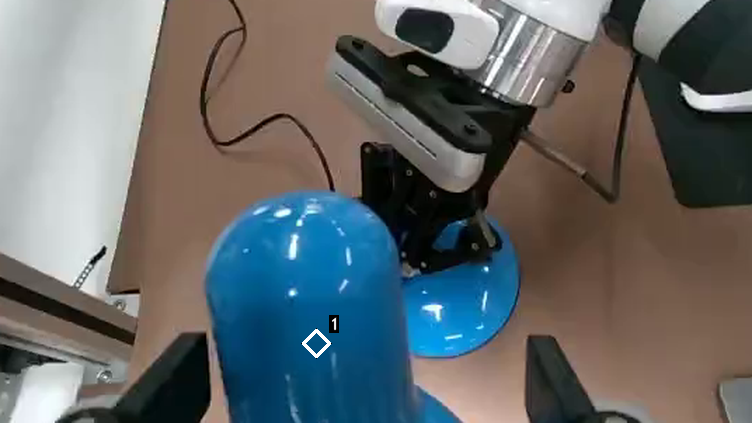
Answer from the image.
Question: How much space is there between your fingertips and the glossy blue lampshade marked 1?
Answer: 3.2 cm.

